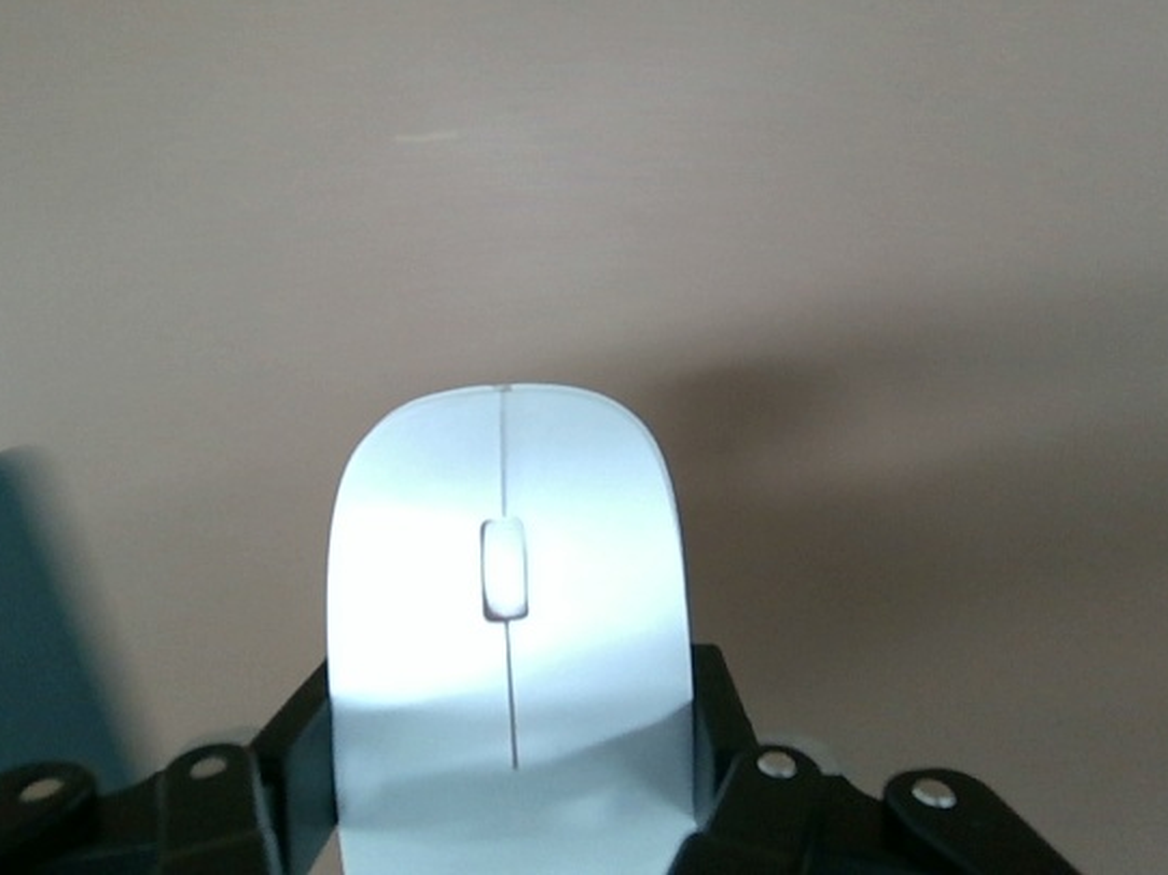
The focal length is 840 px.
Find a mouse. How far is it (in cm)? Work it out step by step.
Pixel: (511, 628)
Opposite edges: (329, 636), (689, 626)
Size in pixels = √((689 - 329)² + (636 - 626)²) = 360 px
Actual size ≈ 5.5 cm
Depth = focal length · actual size / size in pixels = 840 · 5.5 / 360 = 12.8 cm
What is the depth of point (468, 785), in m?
0.123
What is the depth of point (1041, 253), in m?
0.255
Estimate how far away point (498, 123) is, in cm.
26.6
